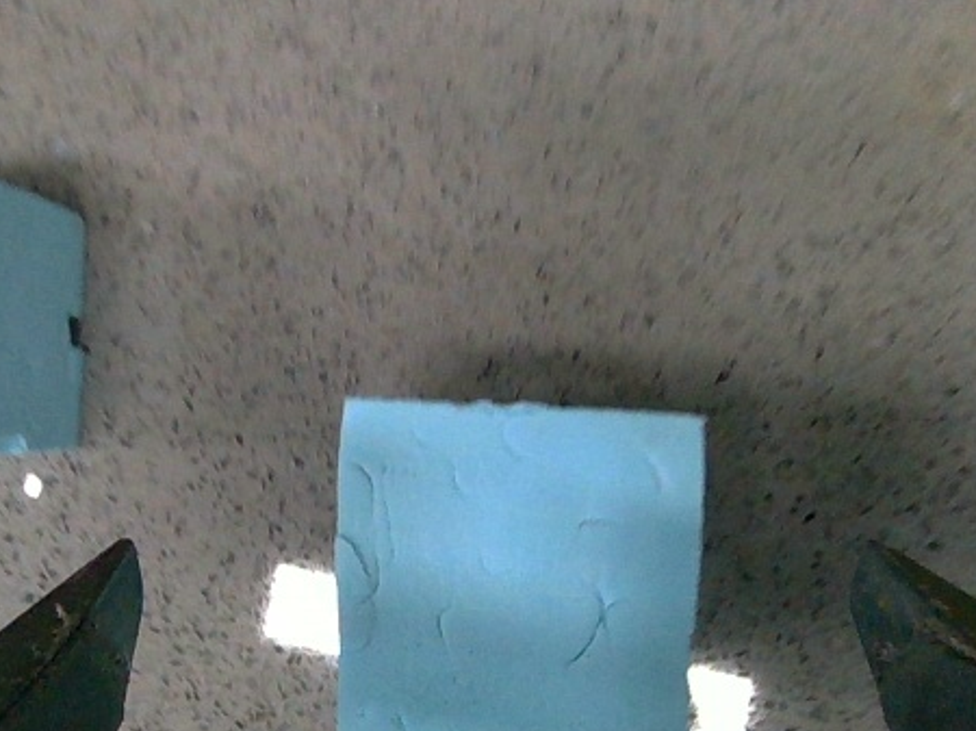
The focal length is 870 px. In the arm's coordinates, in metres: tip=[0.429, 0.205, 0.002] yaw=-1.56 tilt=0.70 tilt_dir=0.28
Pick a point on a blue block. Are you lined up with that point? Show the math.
Blue block: pixel (521, 543)
Going straight down, the gripper lands at: (507, 546)
Gap right in the image: about 0.002 m
Gap up in the image: about 0.001 m
Image right, in the arm's axes = (cos(yaw), sin(yaw)) = (cos(-1.56), sin(-1.56)) = (0.011, -1.000)
Image up, in the arm's axes = (-sin(yaw), cos(yaw)) = (1.000, 0.011)
Move = gap right * image right + gap up * image up = 0.002 * (0.011, -1.000) + 0.001 * (1.000, 0.011) = (0.001, -0.002) m
Goal = tip + move = (0.429, 0.205) + (0.001, -0.002) = (0.430, 0.203) m
Length of the move = sqrt(0.001^2 + (-0.002)^2) = 0.002 m
Lined up (within 0.02 m)? 0.002 < 0.02, so yes
